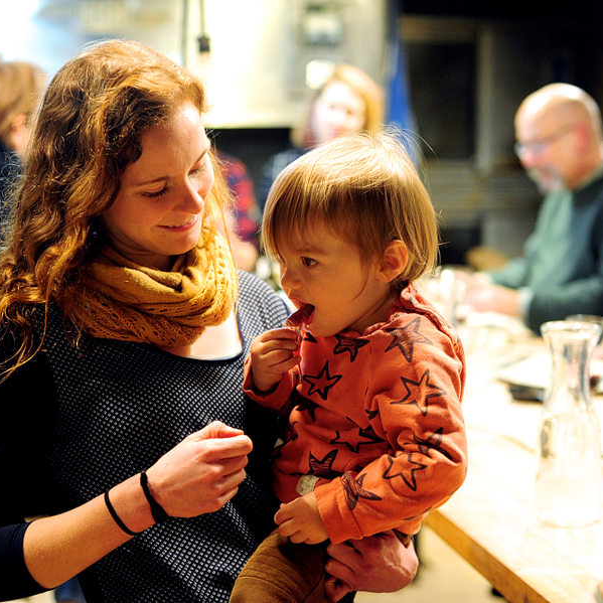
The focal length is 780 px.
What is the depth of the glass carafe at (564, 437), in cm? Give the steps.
Edge pixels: (569, 321), (567, 527)
Actual span ~ 32.9 cm
Apparent span = sqrt((569 - 567)**2 + (527 - 321)**2) = 206 px
Distance = focal length * actual span / apparent span = 780 * 32.9 / 206 = 124.6 cm
